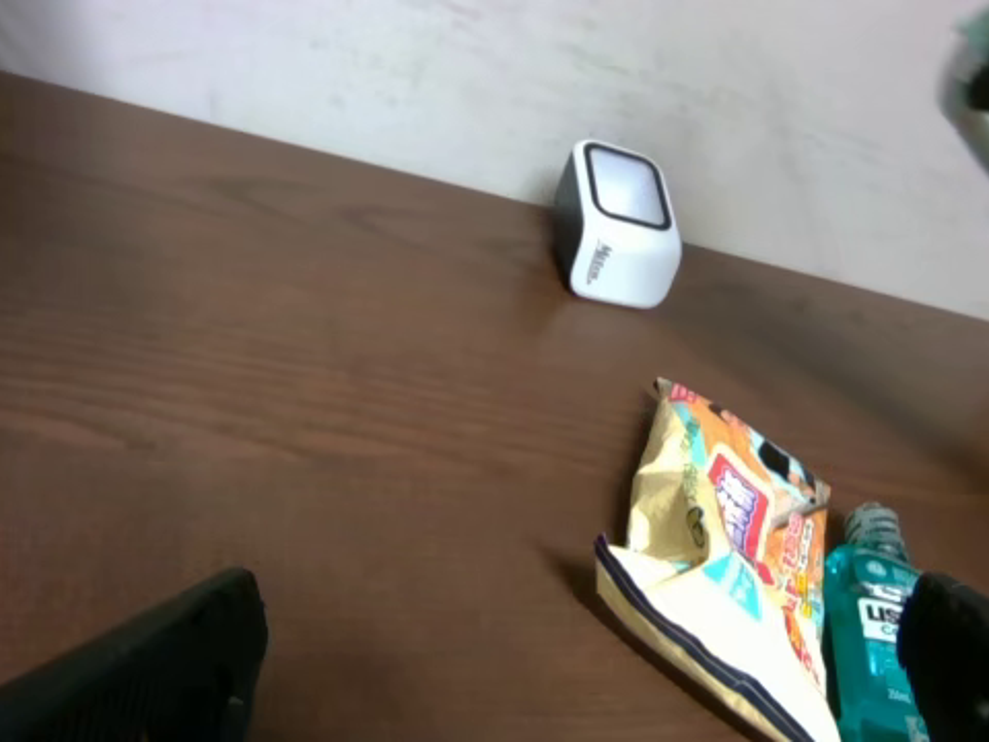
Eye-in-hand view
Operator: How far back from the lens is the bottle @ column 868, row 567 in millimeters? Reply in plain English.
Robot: The range from the camera to the bottle @ column 868, row 567 is 356 mm.
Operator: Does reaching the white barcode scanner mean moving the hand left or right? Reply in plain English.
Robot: Relative to the gripper, the white barcode scanner is on the right.
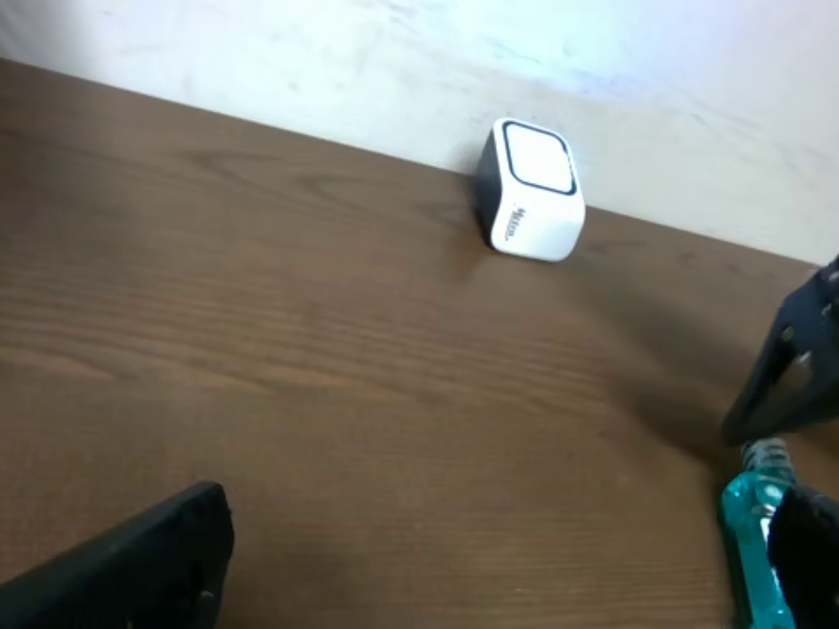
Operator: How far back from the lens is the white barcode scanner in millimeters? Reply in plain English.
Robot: The range from the camera to the white barcode scanner is 509 mm.
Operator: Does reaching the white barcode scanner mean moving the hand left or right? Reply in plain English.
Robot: Relative to the gripper, the white barcode scanner is on the right.
